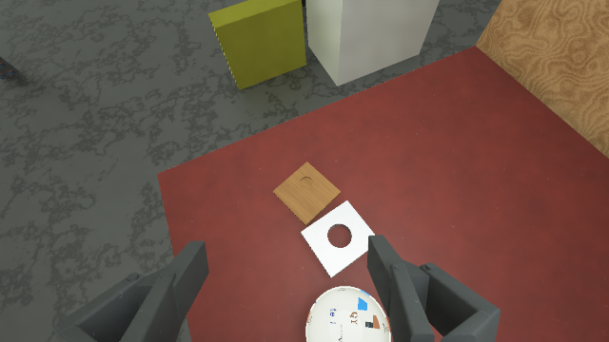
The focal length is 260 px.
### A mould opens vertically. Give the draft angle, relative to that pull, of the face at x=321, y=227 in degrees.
about 90°

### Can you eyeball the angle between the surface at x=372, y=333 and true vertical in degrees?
about 56°

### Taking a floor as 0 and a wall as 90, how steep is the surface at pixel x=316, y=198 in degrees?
about 0°

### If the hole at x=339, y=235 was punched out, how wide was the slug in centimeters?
about 3.8 centimeters

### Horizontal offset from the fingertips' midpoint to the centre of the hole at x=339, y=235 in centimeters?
about 8.3 centimeters

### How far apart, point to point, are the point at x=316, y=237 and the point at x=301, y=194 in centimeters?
about 8.3 centimeters

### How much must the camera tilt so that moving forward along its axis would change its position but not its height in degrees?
about 63°

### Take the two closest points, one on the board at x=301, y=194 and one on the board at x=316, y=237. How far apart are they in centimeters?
about 0.7 centimeters

